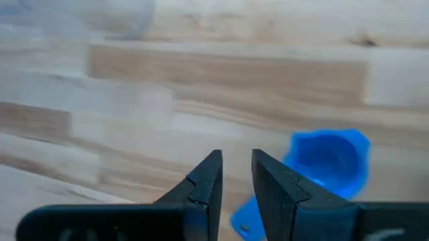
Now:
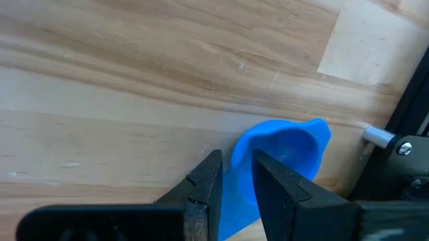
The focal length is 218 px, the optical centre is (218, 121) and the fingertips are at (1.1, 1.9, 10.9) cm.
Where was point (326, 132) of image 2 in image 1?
[364, 140]
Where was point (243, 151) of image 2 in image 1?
[292, 156]
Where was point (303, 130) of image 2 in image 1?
[342, 137]
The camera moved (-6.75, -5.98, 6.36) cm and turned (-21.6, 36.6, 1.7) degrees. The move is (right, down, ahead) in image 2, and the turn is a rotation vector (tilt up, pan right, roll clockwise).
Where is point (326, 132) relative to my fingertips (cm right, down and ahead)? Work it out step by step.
Match in image 1: (364, 140)
Lens distortion: small
Without the rotation = (364, 140) rotated by (21.6, -36.6, -1.7) degrees = (207, 55)
Disparity in x = 207 - 326 = -119 px
Pixels from centre = 207 - 218 = -11 px
Depth = (focal length · move right - pixels from centre · move ahead) / disparity = (218 · (-6.75) - (-11) · 6.36) / (-119) = (-1471.5 - (-69.96)) / (-119) = -1401.54 / (-119) = 11.8 cm
Right of the camera = (x - centre x) · depth / focal length = (326 - 218) · 11.8 / 218 = 5.8 cm
Down from the camera = (y - centre y) · depth / focal length = (132 - 121) · 11.8 / 218 = 0.6 cm
From the fingertips = (right, down, depth) - fingertips = (5.8, 0.6, 11.8) - (1.1, 1.9, 10.9) = (4.7, -1.3, 0.9) cm
Between the fingers? maybe
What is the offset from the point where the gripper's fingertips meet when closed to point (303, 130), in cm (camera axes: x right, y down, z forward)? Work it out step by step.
Match in image 1: (342, 137)
Lens distortion: small
Without the rotation = (342, 137) rotated by (21.6, -36.6, -1.7) degrees = (191, 52)
Disparity in x = 191 - 303 = -112 px
Pixels from centre = 191 - 218 = -27 px
Depth = (focal length · move right - pixels from centre · move ahead) / disparity = (218 · (-6.75) - (-27) · 6.36) / (-112) = (-1471.5 - (-171.72)) / (-112) = -1299.78 / (-112) = 11.6 cm
Right of the camera = (x - centre x) · depth / focal length = (303 - 218) · 11.6 / 218 = 4.5 cm
Down from the camera = (y - centre y) · depth / focal length = (130 - 121) · 11.6 / 218 = 0.5 cm
From the fingertips = (right, down, depth) - fingertips = (4.5, 0.5, 11.6) - (1.1, 1.9, 10.9) = (3.4, -1.4, 0.7) cm
Between the fingers? maybe
